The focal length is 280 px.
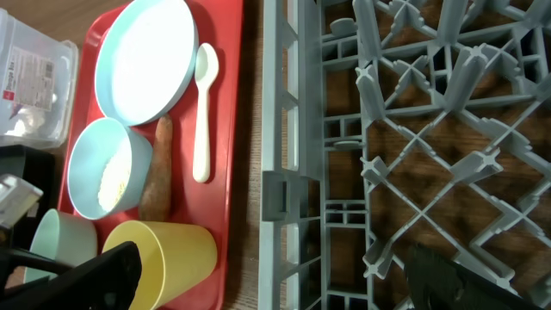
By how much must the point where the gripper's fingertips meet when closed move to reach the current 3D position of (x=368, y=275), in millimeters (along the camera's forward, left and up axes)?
(46, -49, -27)

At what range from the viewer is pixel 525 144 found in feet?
0.563

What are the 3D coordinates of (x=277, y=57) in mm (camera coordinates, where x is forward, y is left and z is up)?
(181, -3, 63)

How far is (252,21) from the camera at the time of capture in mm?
315

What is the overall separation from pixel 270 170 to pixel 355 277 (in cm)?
12.8

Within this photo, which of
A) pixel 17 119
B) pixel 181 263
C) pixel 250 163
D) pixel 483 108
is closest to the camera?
pixel 483 108

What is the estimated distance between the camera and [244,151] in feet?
0.967

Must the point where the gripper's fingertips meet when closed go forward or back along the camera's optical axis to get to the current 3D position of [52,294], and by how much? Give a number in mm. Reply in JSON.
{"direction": "back", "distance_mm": 36}

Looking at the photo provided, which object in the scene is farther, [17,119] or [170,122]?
[17,119]

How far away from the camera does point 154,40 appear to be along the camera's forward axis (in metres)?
0.378

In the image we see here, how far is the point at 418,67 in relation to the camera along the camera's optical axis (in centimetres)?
21.5

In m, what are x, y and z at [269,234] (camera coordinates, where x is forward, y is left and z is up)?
(0.161, 0.002, -0.046)

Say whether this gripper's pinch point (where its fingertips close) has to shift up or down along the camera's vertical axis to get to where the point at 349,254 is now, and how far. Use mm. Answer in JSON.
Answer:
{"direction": "down", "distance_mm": 48}

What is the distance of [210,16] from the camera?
1.124 ft

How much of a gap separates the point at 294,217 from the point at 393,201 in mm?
87

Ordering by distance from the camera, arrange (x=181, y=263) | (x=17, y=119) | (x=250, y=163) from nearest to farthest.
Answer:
(x=181, y=263) → (x=250, y=163) → (x=17, y=119)

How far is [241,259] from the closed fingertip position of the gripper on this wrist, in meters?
0.197

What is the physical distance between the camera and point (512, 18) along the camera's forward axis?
20.1cm

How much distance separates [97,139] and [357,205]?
1.061 feet

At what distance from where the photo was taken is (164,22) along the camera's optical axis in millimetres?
373

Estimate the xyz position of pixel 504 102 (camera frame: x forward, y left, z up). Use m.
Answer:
(0.191, -0.160, 0.036)

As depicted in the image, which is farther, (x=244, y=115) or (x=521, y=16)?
(x=244, y=115)

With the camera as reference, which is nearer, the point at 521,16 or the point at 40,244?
the point at 521,16

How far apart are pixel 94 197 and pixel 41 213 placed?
0.171 m

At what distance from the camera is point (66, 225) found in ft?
1.139

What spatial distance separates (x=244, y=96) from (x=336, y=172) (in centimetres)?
13.1

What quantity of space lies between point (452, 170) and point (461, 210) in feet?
0.112
